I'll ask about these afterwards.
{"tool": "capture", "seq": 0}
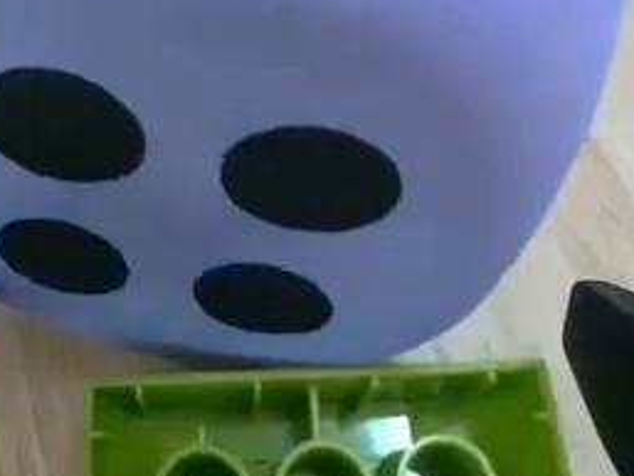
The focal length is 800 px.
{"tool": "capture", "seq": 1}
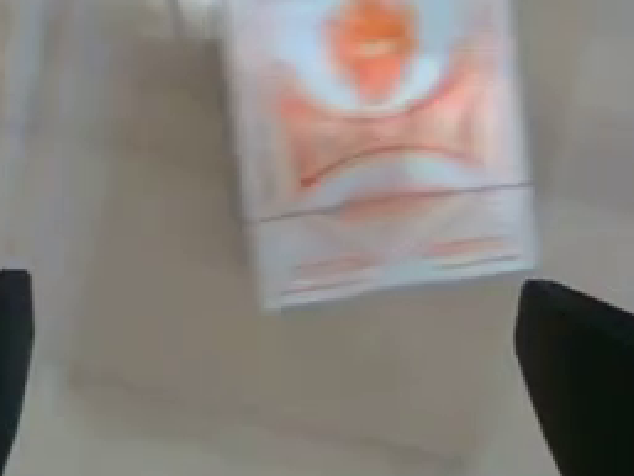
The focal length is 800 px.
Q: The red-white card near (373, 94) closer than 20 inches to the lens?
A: yes
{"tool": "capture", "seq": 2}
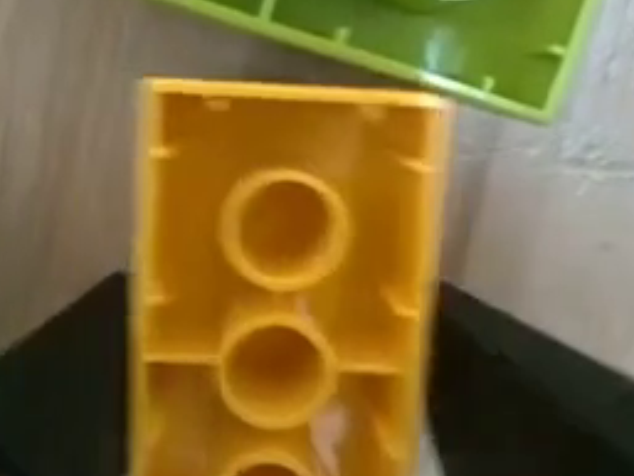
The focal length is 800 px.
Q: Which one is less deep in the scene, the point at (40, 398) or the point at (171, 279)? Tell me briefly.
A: The point at (40, 398) sits closer.
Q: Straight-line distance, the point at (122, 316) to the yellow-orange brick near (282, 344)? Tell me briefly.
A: Around 0.7 inches, point to point.
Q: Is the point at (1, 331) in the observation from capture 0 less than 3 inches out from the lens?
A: no
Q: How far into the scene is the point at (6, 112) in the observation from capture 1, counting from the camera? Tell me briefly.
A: 7.8 inches, roughly.
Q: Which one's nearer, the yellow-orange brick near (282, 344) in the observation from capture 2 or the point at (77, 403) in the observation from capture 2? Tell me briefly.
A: The point at (77, 403) in the observation from capture 2 is closer to the camera.
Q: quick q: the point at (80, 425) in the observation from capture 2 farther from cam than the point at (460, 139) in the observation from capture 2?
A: no
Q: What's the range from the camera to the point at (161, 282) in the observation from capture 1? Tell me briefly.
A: About 8.4 inches from the camera.
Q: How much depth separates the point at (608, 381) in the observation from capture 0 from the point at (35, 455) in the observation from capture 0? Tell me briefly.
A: By about 0.8 inches.
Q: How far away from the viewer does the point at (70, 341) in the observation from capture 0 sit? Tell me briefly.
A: That's 5.3 inches.
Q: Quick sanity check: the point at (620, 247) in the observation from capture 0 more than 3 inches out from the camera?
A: yes
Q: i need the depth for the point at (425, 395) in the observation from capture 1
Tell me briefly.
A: Estimated at 9.1 inches.
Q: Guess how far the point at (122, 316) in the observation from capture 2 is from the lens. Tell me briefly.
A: Maybe 3.5 inches.
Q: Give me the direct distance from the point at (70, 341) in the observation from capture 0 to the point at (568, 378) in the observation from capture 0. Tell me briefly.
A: Best guess: 3.3 inches.
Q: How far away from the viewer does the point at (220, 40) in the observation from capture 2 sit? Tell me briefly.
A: 4.1 inches, roughly.
